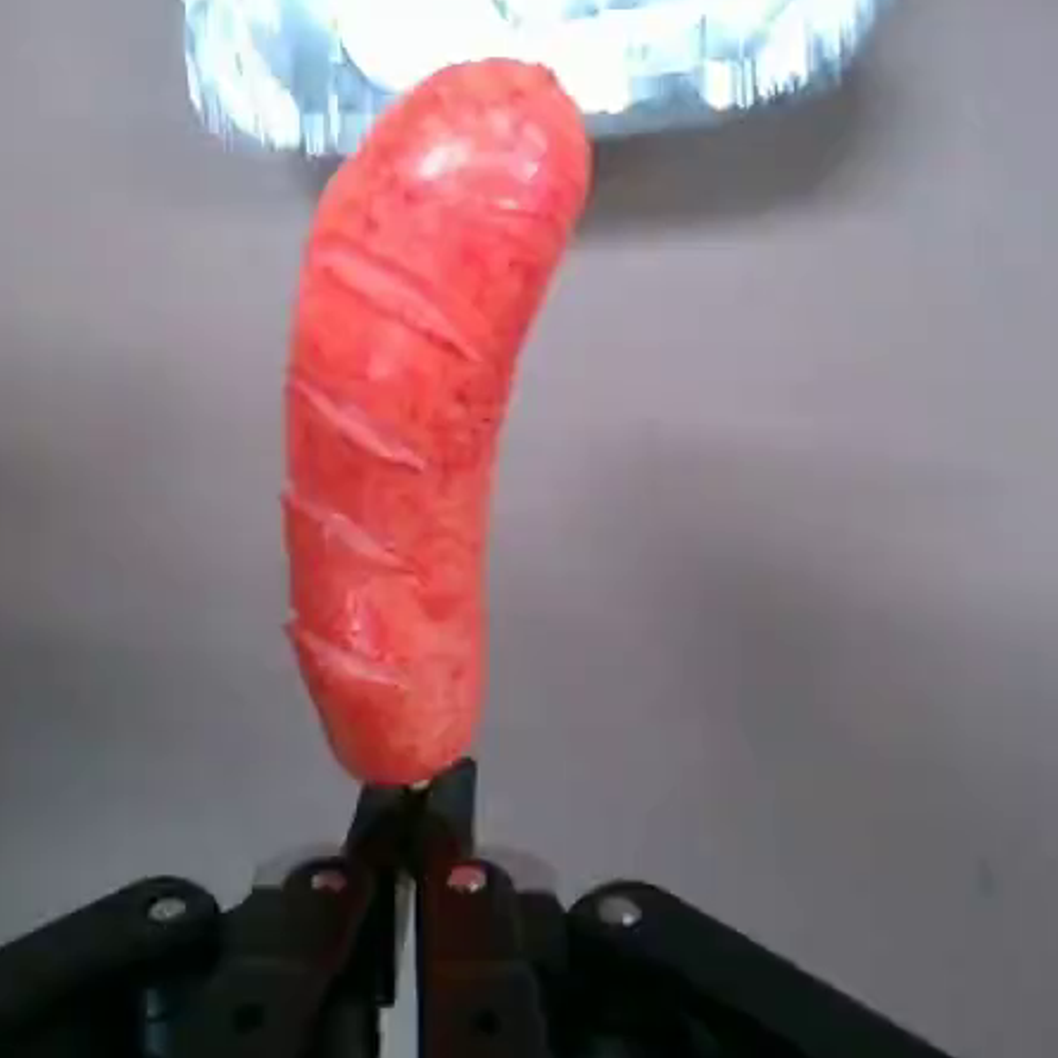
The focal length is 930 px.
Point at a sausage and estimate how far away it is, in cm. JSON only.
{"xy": [441, 227], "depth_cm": 9.1}
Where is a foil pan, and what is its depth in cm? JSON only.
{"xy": [669, 24], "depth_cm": 21.7}
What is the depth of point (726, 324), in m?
0.25
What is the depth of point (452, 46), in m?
0.22
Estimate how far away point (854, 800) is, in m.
0.27
